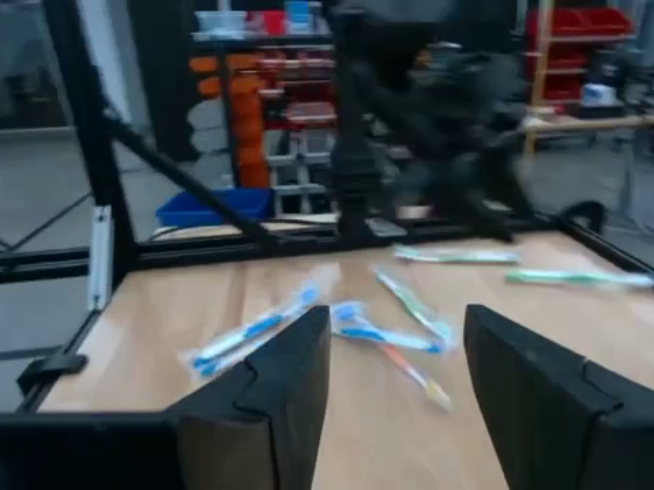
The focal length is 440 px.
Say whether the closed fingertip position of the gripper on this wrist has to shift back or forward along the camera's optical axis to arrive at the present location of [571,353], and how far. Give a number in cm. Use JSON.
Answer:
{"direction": "back", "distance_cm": 3.5}

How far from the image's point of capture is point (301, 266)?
2.196 feet

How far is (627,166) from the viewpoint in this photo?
2683 mm

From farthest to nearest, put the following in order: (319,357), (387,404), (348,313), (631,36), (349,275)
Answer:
1. (631,36)
2. (349,275)
3. (348,313)
4. (387,404)
5. (319,357)

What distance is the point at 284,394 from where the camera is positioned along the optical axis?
6.3cm

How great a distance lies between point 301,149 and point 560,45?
3.812 m

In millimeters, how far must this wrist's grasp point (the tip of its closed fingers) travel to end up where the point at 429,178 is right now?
233

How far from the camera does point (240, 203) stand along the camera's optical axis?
236.2 centimetres

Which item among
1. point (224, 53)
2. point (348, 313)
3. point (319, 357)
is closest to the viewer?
point (319, 357)

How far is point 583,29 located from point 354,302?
5273 millimetres

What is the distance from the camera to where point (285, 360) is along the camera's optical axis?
7.4 centimetres

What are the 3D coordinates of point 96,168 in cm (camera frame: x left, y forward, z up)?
(31.5, 62.0, 10.5)

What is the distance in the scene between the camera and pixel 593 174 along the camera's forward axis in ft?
12.343

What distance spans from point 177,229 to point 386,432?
1.902ft

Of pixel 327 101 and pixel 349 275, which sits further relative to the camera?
pixel 327 101

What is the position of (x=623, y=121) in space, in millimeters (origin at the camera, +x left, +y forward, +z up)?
(-1605, 2276, 668)

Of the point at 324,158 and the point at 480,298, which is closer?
the point at 480,298

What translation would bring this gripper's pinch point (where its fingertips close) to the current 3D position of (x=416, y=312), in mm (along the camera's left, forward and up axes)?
(-93, 425, -64)

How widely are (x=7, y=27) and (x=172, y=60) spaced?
6.418ft

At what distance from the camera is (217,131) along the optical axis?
8.535 ft

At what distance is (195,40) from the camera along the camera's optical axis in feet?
8.124

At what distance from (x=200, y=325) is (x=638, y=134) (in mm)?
3001

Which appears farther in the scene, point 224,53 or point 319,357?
point 224,53

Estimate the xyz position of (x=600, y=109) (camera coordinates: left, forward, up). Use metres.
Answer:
(-1.555, 2.403, 0.771)

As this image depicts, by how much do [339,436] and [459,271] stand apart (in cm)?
33.7

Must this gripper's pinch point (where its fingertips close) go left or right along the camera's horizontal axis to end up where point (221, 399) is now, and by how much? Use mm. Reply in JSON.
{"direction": "left", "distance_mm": 32}

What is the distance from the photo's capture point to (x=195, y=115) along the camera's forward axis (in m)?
2.607
